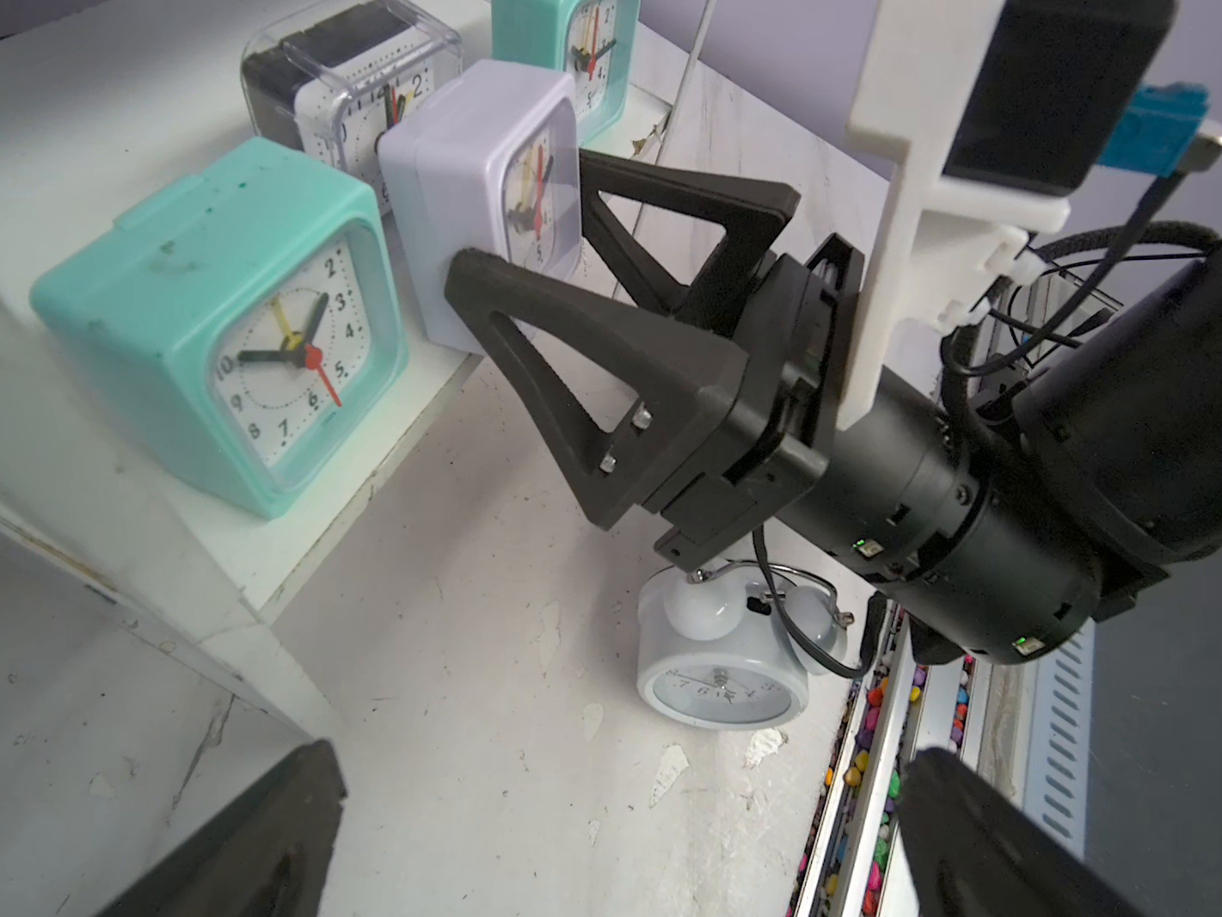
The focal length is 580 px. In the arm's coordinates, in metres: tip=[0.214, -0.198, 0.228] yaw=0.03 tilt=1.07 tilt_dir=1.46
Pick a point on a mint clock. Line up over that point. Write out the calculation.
Mint clock: at (221, 314)
Where the gripper would land: (522, 832)
Gap right in the image ≈ -0.080 m
Gap up in the image ≈ 0.069 m
Image right, in the arm's axes = (cos(yaw), sin(yaw)) = (cos(0.03), sin(0.03)) = (1.000, 0.030)
Image up, in the arm's axes = (-sin(yaw), cos(yaw)) = (-0.030, 1.000)
Move = gap right × image right + gap up × image up = -0.080 × (1.000, 0.030) + 0.069 × (-0.030, 1.000) = (-0.082, 0.067) m
Target = tip + move = (0.214, -0.198) + (-0.082, 0.067) = (0.132, -0.131) m
Distance to move = √((-0.082)² + 0.067²) = 0.106 m
Lined up already (within 0.02 m)? 0.106 ≥ 0.02, so no
